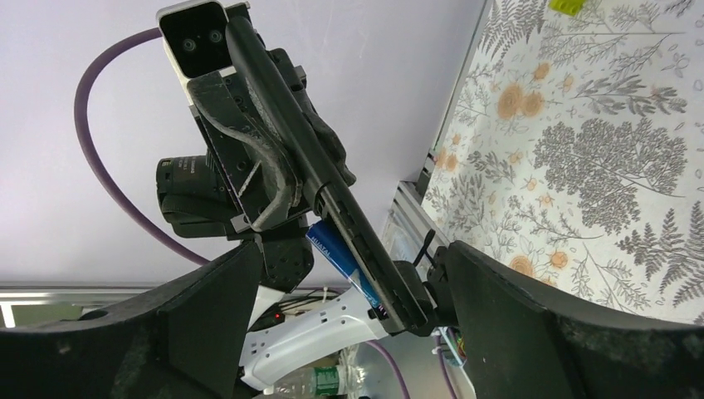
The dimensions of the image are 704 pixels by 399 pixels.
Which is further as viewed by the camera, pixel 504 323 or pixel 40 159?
pixel 40 159

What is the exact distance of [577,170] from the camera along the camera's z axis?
1.207ft

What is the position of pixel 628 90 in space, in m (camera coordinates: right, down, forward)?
(0.251, -0.104, 0.325)

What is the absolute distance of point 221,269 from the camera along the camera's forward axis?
108mm

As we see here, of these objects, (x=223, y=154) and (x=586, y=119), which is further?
(x=586, y=119)

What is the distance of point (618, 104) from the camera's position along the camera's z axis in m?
0.33

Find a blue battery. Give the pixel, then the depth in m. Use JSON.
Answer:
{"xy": [336, 249], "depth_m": 0.145}

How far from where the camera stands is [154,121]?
0.57 metres

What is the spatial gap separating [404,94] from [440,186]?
188 mm

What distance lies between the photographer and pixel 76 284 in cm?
68.9

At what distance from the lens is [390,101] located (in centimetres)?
66.2

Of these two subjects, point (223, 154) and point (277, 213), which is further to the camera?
point (223, 154)

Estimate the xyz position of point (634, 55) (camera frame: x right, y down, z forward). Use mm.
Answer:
(254, -135, 323)

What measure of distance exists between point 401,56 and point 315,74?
0.15 metres

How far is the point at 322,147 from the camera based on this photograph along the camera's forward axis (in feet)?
0.47

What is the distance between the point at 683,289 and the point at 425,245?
29.2cm

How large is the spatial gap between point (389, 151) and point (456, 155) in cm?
17.1

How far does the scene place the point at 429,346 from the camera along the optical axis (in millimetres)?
592
